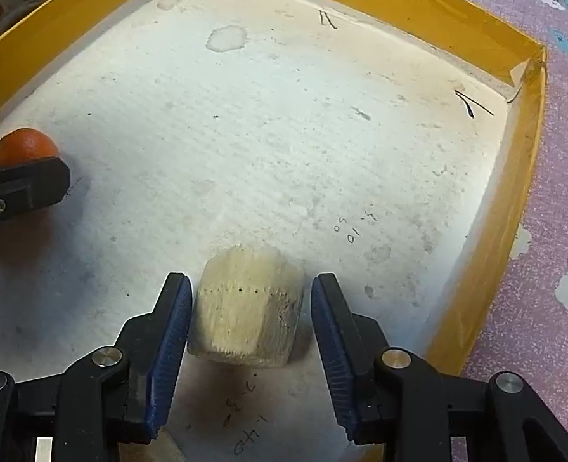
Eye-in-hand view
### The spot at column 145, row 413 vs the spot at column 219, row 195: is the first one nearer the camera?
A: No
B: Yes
B

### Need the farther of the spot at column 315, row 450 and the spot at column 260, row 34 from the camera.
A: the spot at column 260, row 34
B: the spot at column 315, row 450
A

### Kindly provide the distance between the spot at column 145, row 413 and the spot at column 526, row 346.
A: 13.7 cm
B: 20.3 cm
A

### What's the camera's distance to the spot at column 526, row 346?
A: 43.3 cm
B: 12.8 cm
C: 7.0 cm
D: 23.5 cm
B

